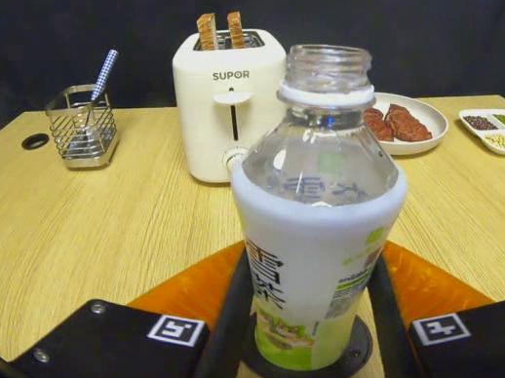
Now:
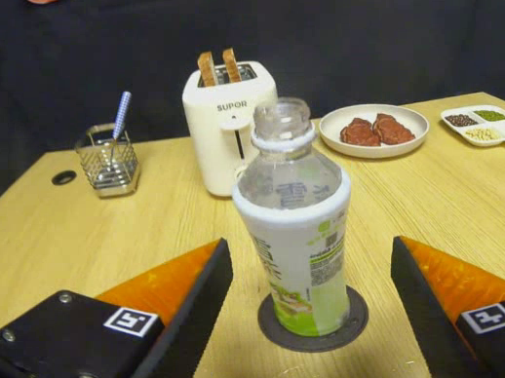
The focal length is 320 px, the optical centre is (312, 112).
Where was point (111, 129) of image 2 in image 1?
[90, 90]
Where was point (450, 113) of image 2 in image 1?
[469, 114]
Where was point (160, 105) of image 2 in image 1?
[147, 68]
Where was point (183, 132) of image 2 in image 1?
[170, 102]
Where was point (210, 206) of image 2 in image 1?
[191, 192]
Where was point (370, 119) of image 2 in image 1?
[383, 109]
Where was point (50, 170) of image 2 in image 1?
[22, 131]
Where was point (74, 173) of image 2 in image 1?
[46, 138]
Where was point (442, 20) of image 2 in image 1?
[468, 14]
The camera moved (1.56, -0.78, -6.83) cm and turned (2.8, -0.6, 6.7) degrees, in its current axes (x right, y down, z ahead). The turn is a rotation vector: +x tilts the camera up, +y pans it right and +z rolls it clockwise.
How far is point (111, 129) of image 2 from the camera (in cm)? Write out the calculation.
Match in image 1: (90, 90)
Lens distortion: too large to triangulate
Estimated depth ≈ 45.8 cm
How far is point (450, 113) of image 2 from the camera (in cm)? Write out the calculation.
Match in image 1: (469, 114)
Lens distortion: too large to triangulate
Estimated depth ≈ 64.3 cm
